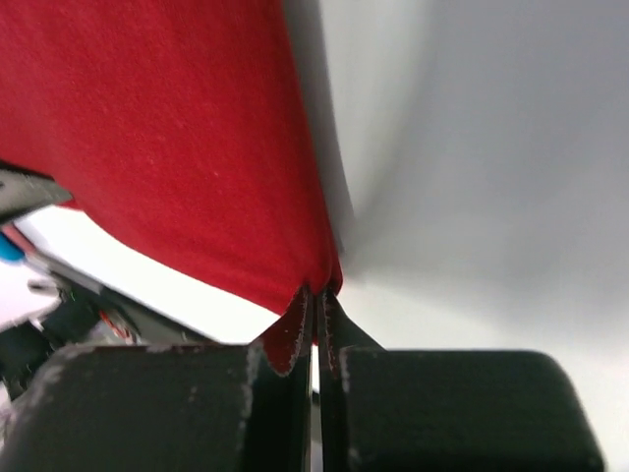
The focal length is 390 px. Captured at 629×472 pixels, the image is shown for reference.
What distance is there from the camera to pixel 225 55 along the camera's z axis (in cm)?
12.9

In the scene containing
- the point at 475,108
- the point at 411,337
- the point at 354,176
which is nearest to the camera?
the point at 475,108

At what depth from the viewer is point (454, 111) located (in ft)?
0.346

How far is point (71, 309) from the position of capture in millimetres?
539

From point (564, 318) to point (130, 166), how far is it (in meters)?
0.218

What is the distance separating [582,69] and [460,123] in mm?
30

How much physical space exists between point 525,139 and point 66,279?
61.3 centimetres

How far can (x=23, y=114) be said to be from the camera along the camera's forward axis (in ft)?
0.744

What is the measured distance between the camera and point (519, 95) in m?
0.094

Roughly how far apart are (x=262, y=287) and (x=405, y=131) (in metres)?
0.132

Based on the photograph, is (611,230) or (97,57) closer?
(611,230)

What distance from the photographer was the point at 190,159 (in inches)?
7.19

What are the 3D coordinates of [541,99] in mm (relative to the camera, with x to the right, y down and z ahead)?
(55, -32, 92)

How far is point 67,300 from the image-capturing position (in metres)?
0.547

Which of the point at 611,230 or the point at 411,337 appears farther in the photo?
the point at 411,337

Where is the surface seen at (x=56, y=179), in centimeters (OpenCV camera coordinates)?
(-17.5, -3.7, 26.3)

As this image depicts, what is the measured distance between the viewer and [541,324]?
14.7cm

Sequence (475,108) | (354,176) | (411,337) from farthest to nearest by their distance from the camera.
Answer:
(411,337), (354,176), (475,108)

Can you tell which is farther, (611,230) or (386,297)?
(386,297)

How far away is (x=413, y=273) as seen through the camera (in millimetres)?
165

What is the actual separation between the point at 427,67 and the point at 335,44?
27 millimetres

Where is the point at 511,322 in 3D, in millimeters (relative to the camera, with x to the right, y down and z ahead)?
(80, 35, 154)

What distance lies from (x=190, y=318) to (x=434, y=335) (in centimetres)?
27.7
